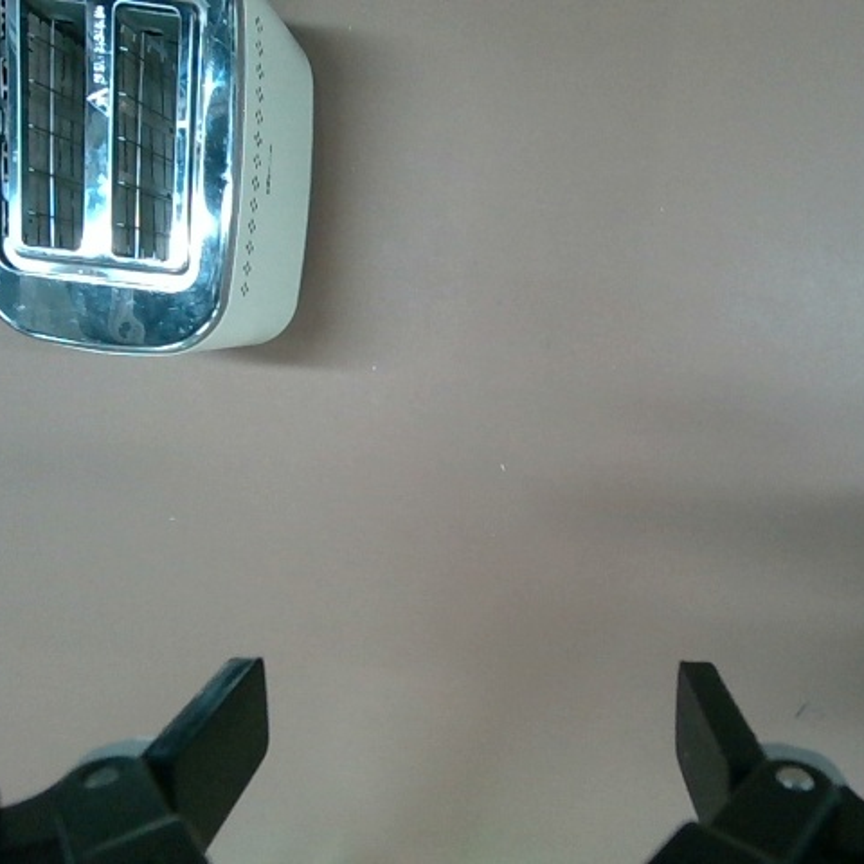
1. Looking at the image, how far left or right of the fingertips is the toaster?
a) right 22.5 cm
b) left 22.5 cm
b) left 22.5 cm
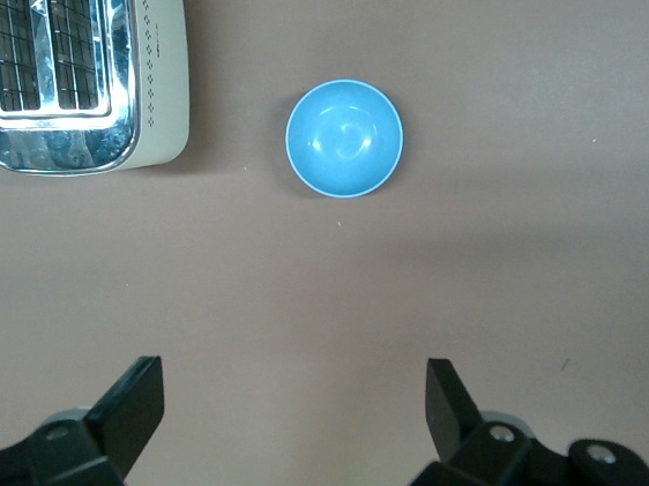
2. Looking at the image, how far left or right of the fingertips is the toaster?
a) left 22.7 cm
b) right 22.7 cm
a) left 22.7 cm
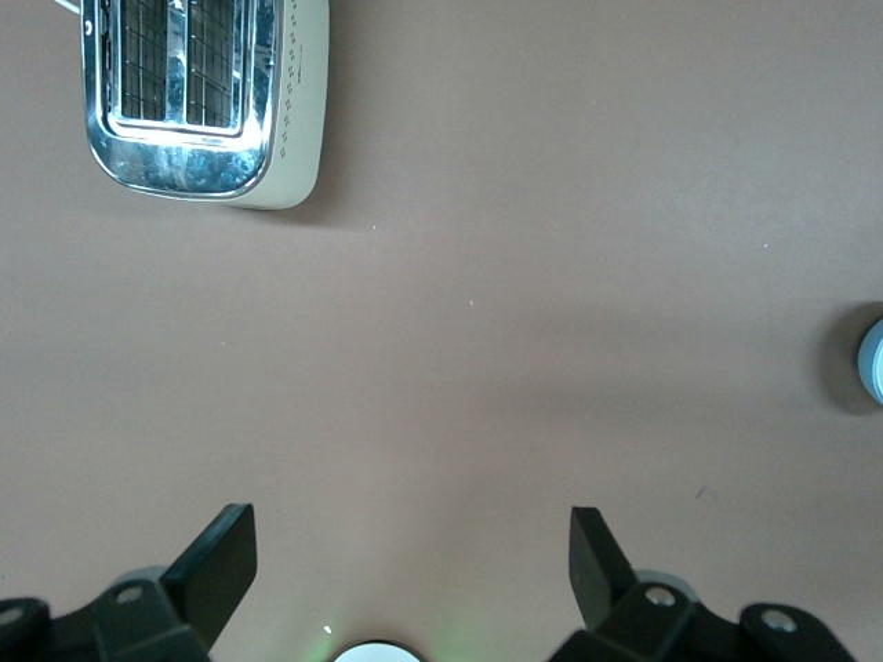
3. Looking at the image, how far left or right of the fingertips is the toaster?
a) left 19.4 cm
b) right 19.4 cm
a) left 19.4 cm
